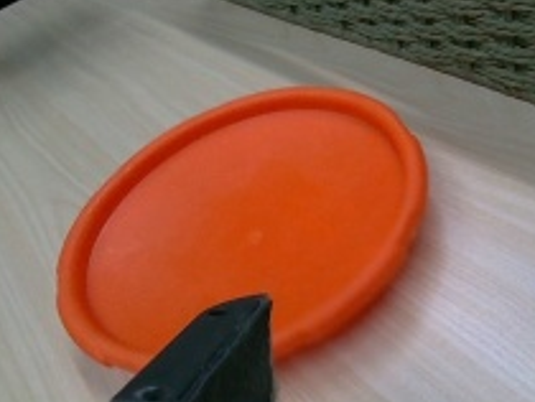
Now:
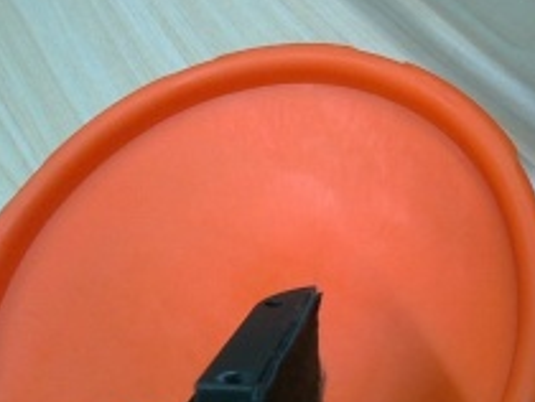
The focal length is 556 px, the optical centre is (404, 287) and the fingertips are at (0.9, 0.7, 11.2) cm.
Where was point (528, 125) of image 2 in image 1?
[412, 121]
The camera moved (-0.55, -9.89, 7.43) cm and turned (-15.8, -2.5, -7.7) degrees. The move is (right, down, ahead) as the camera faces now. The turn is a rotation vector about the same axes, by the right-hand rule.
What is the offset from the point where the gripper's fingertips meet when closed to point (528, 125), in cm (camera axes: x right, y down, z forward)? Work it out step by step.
Match in image 1: (412, 121)
Lens distortion: small
Corrected for the turn = (412, 121) rotated by (15.8, 2.5, 7.7) degrees = (476, -62)
Disparity in y = -62 - 125 = -187 px
Pixels from centre = -62 - 287 = -349 px
Depth = (focal length · move down - pixels from centre · move ahead) / disparity = (556 · (-9.89) - (-349) · 7.43) / (-187) = (-5498.84 - (-2593.07)) / (-187) = -2905.77 / (-187) = 15.5 cm
Right of the camera = (x - centre x) · depth / focal length = (528 - 404) · 15.5 / 556 = 3.5 cm
Down from the camera = (y - centre y) · depth / focal length = (125 - 287) · 15.5 / 556 = -4.5 cm
Offset = (right, down, depth) - fingertips = (3.5, -4.5, 15.5) - (0.9, 0.7, 11.2) = (2.6, -5.2, 4.3) cm
Between the fingers? no
